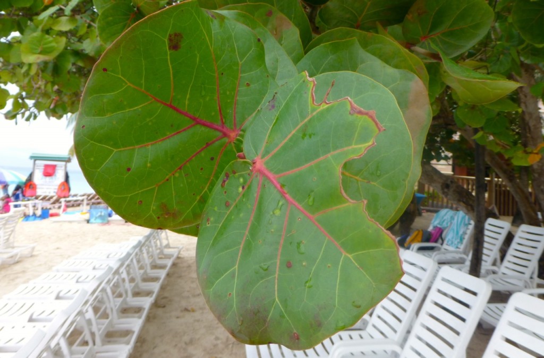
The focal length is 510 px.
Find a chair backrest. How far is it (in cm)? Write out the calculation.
Pixel: (402, 298)
Endpoints: (377, 338), (425, 258)
Size in pixels = √((425 − 377)² + (338 − 258)²) = 93 px
Physical size ≈ 74.8 cm
Depth = focal length × physical size ÷ size in pixels = 510 × 74.8 ÷ 93 = 410.2 cm
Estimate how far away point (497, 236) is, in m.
5.801
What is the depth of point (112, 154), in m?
1.278
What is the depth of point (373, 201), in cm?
126.7
